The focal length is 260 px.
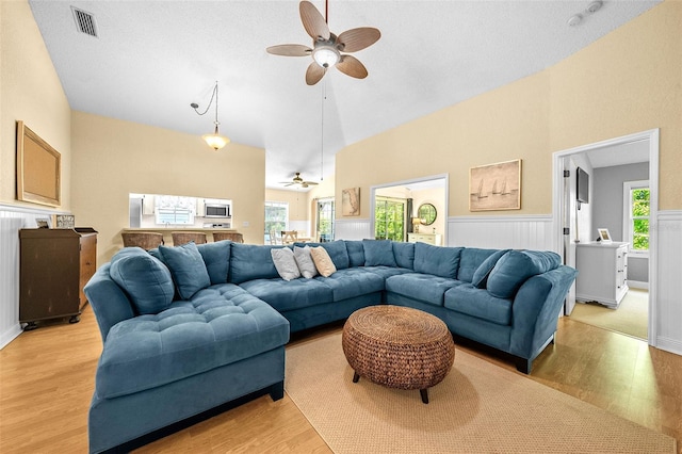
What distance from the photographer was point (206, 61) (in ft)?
12.5

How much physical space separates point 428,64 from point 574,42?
163cm

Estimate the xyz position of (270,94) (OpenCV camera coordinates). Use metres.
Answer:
(-1.29, -2.41, 4.68)

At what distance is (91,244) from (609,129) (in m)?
6.73

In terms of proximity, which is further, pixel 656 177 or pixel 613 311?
pixel 613 311

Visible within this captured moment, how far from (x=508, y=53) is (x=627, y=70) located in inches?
46.9

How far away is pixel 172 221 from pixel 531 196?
670cm

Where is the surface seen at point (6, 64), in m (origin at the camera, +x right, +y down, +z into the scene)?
(-3.08, -1.50, 2.38)

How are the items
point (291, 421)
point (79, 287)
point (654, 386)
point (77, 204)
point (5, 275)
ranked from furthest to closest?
point (77, 204)
point (79, 287)
point (5, 275)
point (654, 386)
point (291, 421)

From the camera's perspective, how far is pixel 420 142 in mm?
4988

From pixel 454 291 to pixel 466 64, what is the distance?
3133 mm

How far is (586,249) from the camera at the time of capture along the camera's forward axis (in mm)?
3938

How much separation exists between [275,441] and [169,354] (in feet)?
2.33

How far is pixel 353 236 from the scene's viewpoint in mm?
6516

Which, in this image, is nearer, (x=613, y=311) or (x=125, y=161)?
(x=613, y=311)

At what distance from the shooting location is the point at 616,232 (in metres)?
5.27

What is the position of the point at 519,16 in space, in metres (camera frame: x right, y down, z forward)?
(1.94, -2.29, 2.81)

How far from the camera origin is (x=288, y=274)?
2920 mm

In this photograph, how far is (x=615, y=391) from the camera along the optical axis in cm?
181

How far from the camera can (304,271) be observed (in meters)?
3.04

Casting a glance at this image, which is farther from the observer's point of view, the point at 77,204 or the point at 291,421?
the point at 77,204

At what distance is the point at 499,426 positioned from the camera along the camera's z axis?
1.45m

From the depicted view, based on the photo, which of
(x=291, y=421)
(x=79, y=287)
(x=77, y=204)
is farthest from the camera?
(x=77, y=204)
